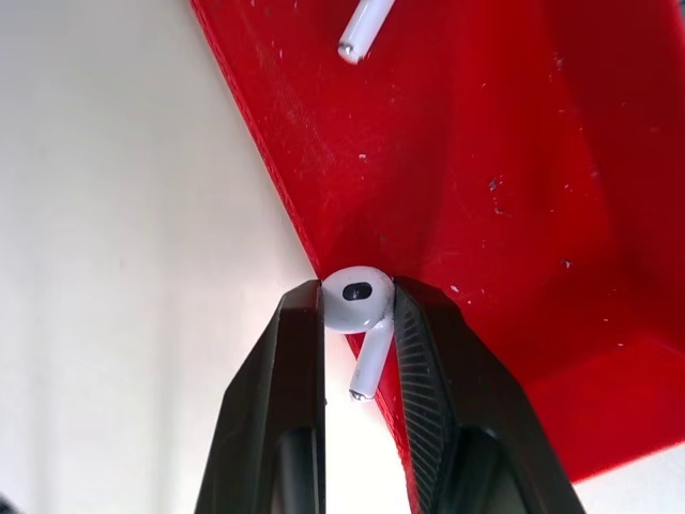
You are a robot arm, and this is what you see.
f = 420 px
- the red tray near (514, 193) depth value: 109 mm
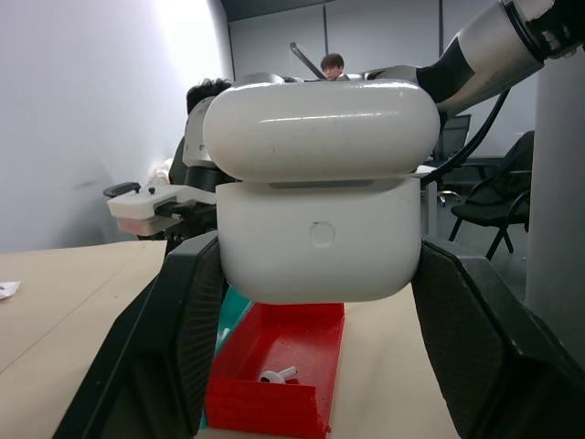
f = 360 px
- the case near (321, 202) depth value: 82 mm
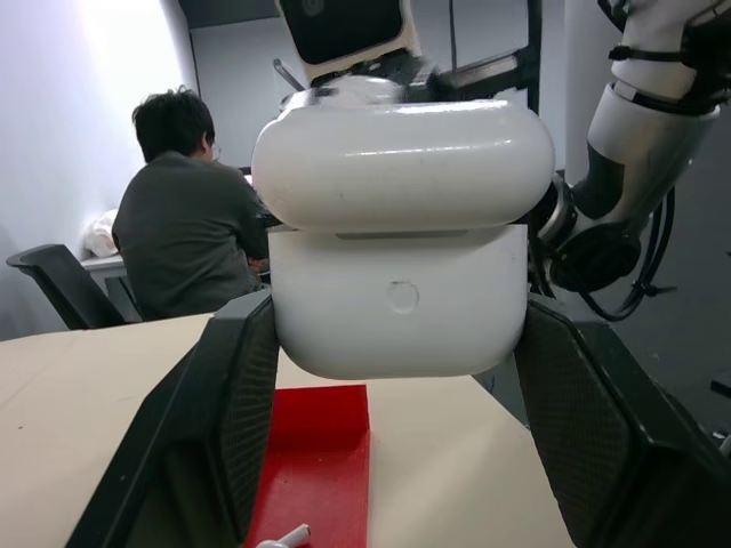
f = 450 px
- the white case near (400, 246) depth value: 82 mm
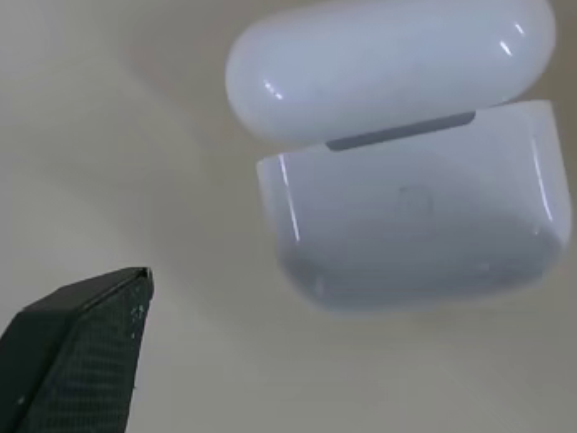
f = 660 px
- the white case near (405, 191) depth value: 95 mm
